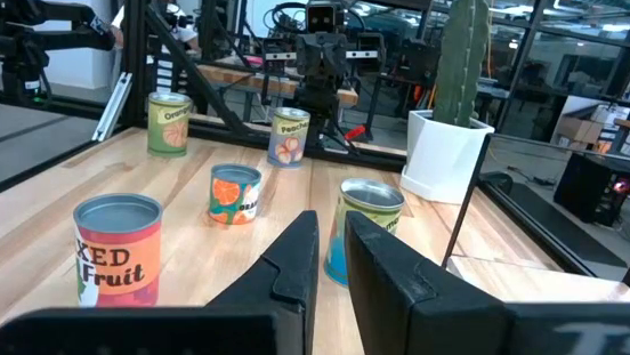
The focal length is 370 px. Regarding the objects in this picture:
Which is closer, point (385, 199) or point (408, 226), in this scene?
point (385, 199)

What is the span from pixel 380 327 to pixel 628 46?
5928 mm

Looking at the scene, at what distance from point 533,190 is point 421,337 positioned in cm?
433.2

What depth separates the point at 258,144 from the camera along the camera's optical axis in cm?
73.8

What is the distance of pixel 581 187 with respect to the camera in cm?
342.5

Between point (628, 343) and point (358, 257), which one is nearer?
point (628, 343)

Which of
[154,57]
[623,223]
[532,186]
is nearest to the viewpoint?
[154,57]

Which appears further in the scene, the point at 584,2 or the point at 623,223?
the point at 584,2

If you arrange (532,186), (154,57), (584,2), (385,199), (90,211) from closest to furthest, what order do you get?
(90,211), (385,199), (154,57), (532,186), (584,2)

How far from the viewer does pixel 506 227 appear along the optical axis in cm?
57.9

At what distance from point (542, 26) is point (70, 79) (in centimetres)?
534.8

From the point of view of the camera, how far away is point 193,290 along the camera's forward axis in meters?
0.323

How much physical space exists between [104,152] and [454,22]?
605 millimetres

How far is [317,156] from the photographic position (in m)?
0.733

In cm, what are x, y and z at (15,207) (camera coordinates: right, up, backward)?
(-33.9, -3.4, -41.0)

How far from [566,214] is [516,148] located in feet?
5.094

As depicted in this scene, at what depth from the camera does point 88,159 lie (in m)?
0.560

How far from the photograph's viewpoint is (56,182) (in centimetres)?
47.8

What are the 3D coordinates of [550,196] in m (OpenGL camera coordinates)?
(2.285, -0.188, -3.687)

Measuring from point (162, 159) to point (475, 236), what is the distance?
48.6cm

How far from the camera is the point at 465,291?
6.4cm

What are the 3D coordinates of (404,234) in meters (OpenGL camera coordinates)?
(0.118, -0.075, -0.501)

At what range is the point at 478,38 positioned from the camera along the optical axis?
58.8cm
